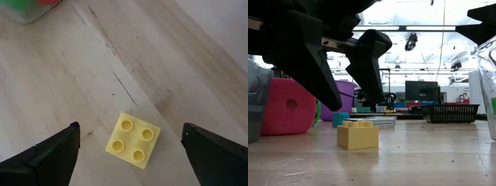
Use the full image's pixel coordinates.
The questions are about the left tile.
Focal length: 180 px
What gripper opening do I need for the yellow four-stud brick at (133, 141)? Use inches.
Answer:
1.3 inches
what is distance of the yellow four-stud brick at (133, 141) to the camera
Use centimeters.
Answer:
13.6 centimeters
